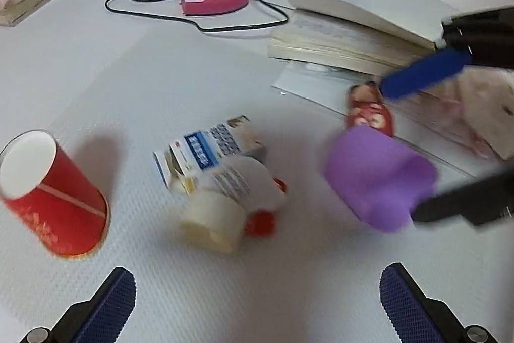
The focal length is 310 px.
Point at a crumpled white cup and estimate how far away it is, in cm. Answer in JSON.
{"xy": [226, 203], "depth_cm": 19.5}
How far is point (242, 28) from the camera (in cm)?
34.9
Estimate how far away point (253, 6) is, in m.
0.40
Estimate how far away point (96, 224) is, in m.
0.20
